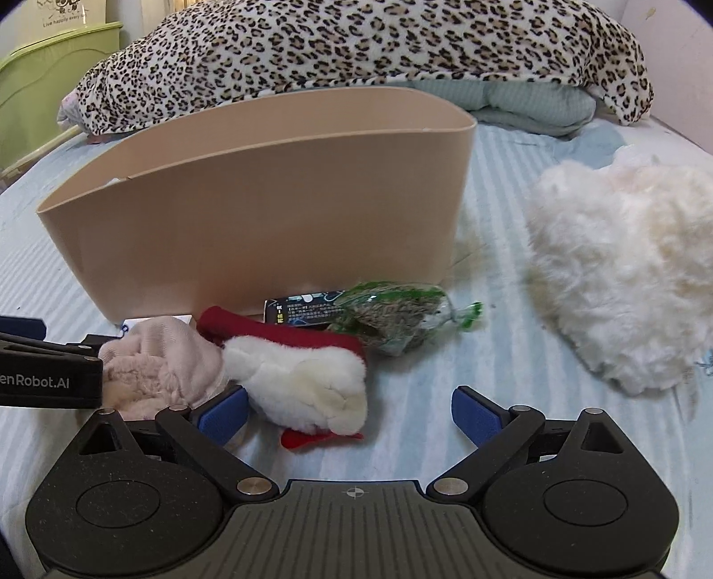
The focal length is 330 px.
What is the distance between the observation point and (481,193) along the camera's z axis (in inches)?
13.06

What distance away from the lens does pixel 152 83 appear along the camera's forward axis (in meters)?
0.548

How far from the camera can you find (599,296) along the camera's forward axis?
5.89 inches

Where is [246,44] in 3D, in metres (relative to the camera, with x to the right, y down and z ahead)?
(-0.216, -0.533, 0.476)

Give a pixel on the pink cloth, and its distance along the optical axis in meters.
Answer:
(155, 369), 0.124 meters

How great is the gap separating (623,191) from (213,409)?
0.940ft

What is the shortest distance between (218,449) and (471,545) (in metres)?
0.058

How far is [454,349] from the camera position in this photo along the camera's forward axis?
0.196 metres

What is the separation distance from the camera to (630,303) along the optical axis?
0.453 feet

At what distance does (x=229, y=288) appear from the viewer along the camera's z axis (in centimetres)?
19.0

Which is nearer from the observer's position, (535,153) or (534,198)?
(534,198)

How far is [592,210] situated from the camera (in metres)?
0.144

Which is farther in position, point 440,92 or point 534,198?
point 440,92

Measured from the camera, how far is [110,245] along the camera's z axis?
0.501 feet

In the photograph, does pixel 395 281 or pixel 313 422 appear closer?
pixel 313 422

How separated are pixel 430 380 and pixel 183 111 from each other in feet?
2.566

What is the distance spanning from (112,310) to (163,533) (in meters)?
0.219

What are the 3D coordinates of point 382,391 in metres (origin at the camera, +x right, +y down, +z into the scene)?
(0.015, 0.043, 0.180)
